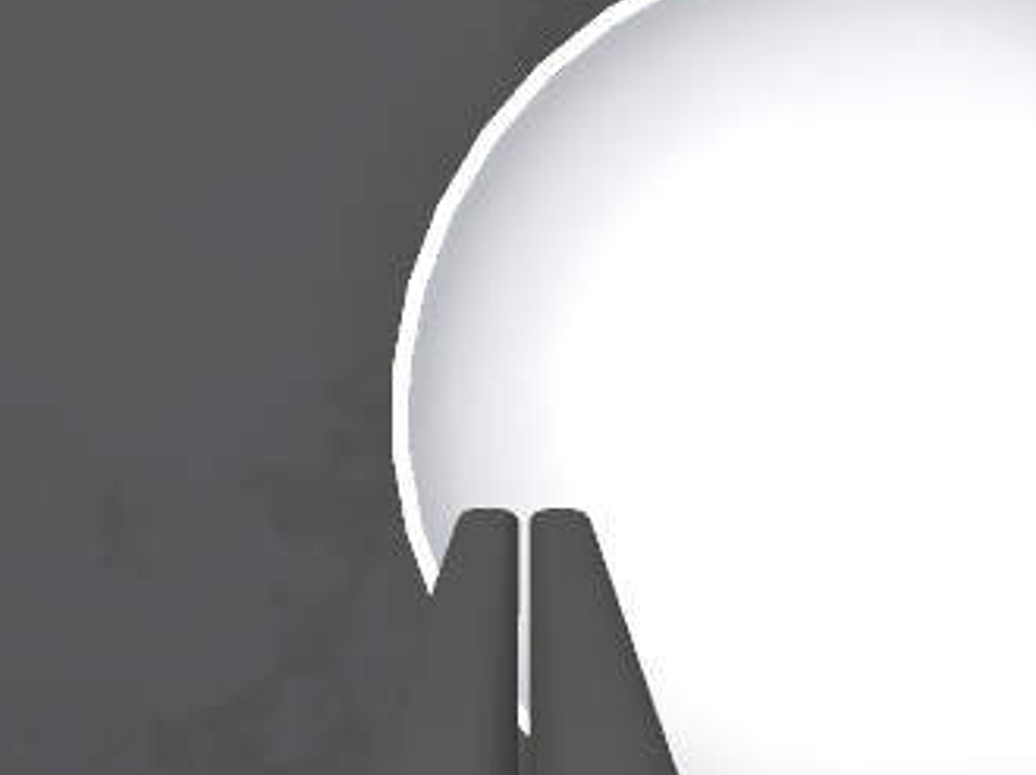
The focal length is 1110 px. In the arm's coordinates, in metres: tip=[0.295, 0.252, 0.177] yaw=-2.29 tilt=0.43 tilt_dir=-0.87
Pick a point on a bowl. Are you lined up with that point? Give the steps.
Bowl: pixel (874, 371)
Where the gripper would land: (477, 340)
Gap right in the image ≈ 0.093 m
Gap up in the image ≈ -0.010 m
Image right, in the arm's axes = (cos(yaw), sin(yaw)) = (cos(-2.29), sin(-2.29)) = (-0.659, -0.752)
Image up, in the arm's axes = (-sin(yaw), cos(yaw)) = (0.752, -0.659)
Move = gap right * image right + gap up * image up = 0.093 * (-0.659, -0.752) + (-0.010) * (0.752, -0.659) = (-0.069, -0.063) m
New position = tip + move = (0.295, 0.252) + (-0.069, -0.063) = (0.226, 0.189) m
Length of the move = sqrt((-0.069)^2 + (-0.063)^2) = 0.093 m
Lined up (within 0.02 m)? 0.093 >= 0.02, so no
